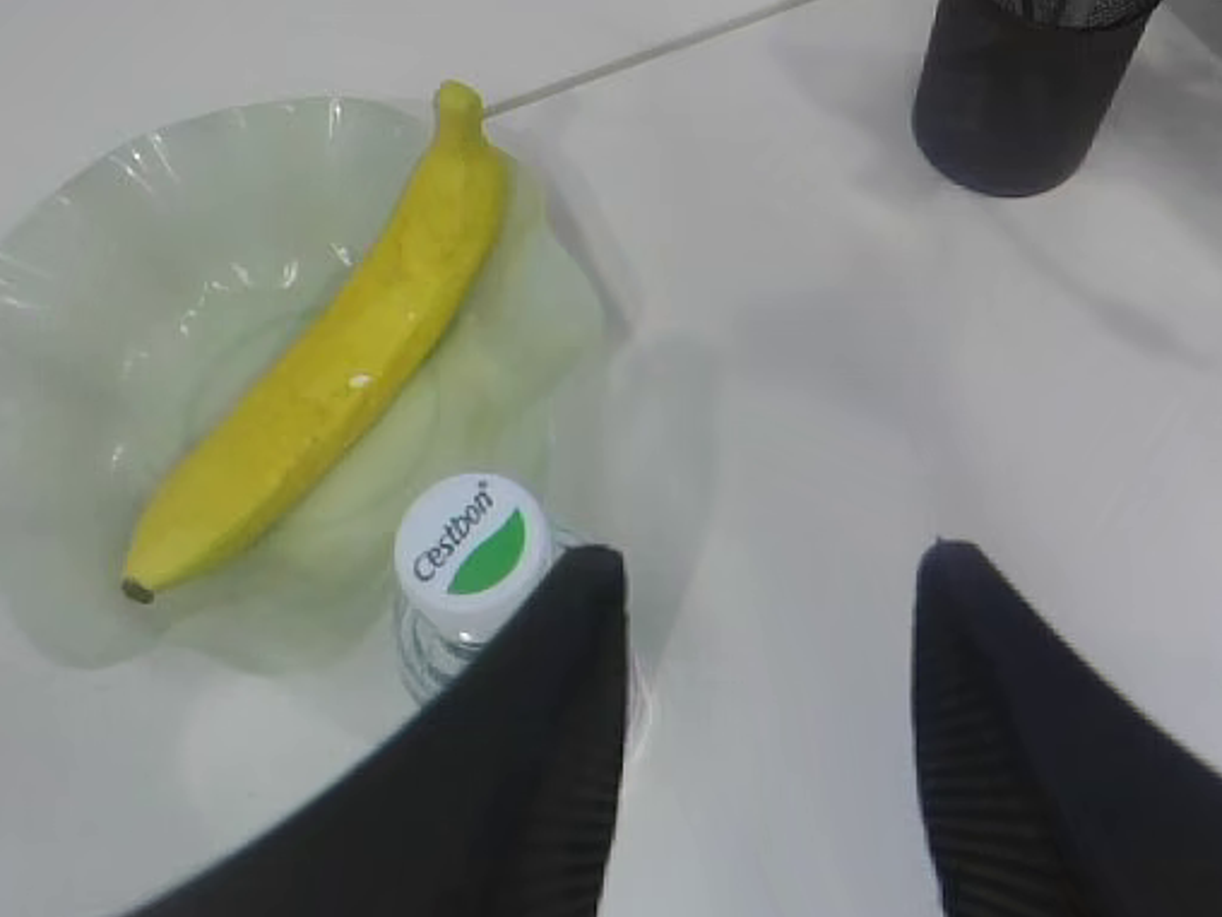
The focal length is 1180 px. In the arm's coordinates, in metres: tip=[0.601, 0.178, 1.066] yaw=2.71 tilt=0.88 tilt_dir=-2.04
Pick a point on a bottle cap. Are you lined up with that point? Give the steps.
Bottle cap: at (479, 547)
Where the gripper would land if lowered vertically: (713, 878)
Gap right in the image ≈ -0.053 m
Gap up in the image ≈ 0.048 m
Image right, in the arm's axes = (cos(yaw), sin(yaw)) = (cos(2.71), sin(2.71)) = (-0.908, 0.418)
Image up, in the arm's axes = (-sin(yaw), cos(yaw)) = (-0.418, -0.908)
Move = gap right × image right + gap up × image up = -0.053 × (-0.908, 0.418) + 0.048 × (-0.418, -0.908) = (0.028, -0.066) m
Goal = tip + move = (0.601, 0.178) + (0.028, -0.066) = (0.629, 0.112) m
Length of the move = √(0.028² + (-0.066)²) = 0.072 m
Lined up (within 0.02 m)? 0.072 ≥ 0.02, so no
